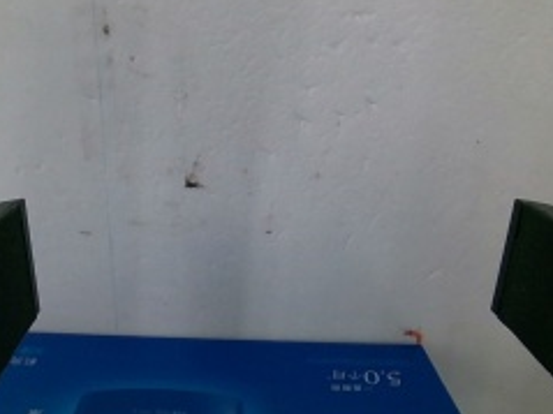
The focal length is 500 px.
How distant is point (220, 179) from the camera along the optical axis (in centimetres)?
22.8

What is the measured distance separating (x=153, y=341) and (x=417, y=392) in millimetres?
125

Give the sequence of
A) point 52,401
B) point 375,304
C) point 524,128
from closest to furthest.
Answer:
1. point 52,401
2. point 524,128
3. point 375,304

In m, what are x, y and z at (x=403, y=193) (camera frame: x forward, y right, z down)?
(0.237, 0.057, -0.006)

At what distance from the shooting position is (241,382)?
22.0 centimetres

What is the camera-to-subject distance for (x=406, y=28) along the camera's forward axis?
0.709 feet

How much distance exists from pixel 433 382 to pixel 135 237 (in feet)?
0.50

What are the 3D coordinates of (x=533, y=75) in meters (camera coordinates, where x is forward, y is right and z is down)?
(0.226, 0.108, -0.056)

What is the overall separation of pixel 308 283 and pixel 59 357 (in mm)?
124

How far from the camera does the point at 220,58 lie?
0.699 ft

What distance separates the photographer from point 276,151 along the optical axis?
0.23 metres

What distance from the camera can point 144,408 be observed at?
0.651 ft

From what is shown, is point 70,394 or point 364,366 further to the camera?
point 364,366

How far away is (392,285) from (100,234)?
143 millimetres

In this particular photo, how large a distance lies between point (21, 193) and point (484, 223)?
0.709 feet

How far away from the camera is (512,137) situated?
23.3cm

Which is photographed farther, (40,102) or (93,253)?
(93,253)

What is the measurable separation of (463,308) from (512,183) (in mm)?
65

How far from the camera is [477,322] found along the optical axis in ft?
0.85

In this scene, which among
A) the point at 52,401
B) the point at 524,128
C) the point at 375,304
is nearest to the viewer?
the point at 52,401

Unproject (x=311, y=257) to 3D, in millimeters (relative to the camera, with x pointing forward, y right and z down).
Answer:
(243, 16, 24)

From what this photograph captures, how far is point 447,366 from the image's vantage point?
0.27 metres
